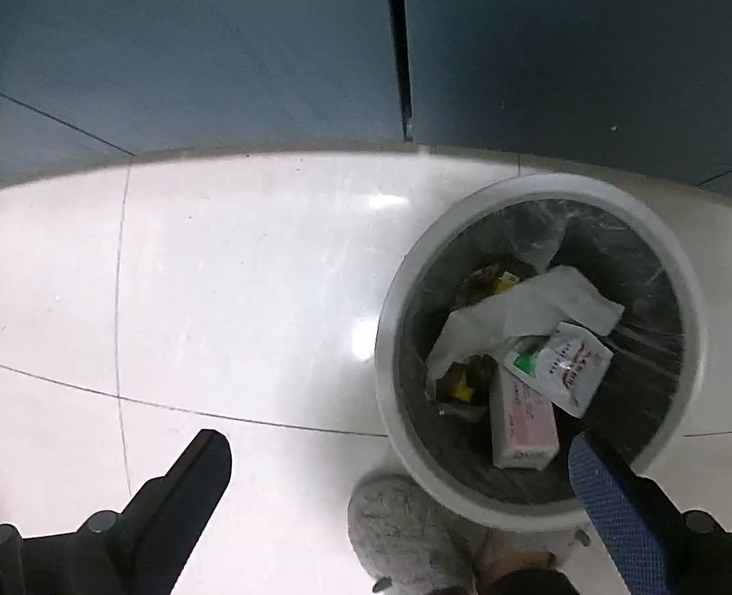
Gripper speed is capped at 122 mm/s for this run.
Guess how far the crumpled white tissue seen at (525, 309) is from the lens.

39.7cm.

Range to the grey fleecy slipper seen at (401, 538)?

50.3cm.

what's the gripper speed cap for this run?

122 mm/s

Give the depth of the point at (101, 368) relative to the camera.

61.7cm.

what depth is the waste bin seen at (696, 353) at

25.2cm.

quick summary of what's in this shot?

A top-down view of a lined round bin holding a small box, a white packet and crumpled tissue, on a pale tiled floor with someone's foot in a grey shoe or slipper beside it.

